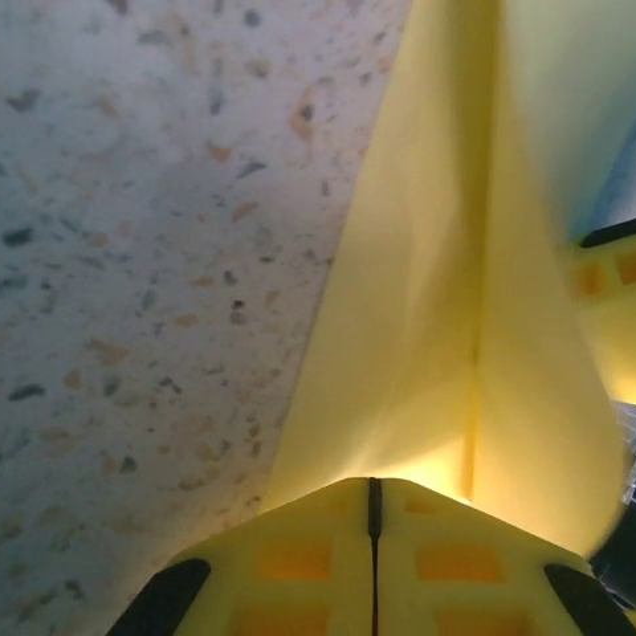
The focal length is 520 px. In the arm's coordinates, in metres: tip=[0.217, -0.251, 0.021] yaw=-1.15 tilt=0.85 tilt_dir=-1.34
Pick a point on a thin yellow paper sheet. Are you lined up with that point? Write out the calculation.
Thin yellow paper sheet: pixel (449, 378)
Spot straight below the gripper: (332, 473)
Offset right in the picture ≈ 0.036 m
Offset up in the picture ≈ 0.002 m
Picture right, in the arm's axes = (cos(yaw), sin(yaw)) = (cos(-1.15), sin(-1.15)) = (0.408, -0.913)
Picture up, in the arm's axes = (-sin(yaw), cos(yaw)) = (0.913, 0.408)
Move = offset right × picture right + offset up × picture up = 0.036 × (0.408, -0.913) + 0.002 × (0.913, 0.408) = (0.017, -0.032) m
Goal = tip + move = (0.217, -0.251) + (0.017, -0.032) = (0.234, -0.283) m
Distance to move = √(0.017² + (-0.032)²) = 0.036 m
Lined up (within 0.02 m)? 0.036 ≥ 0.02, so no
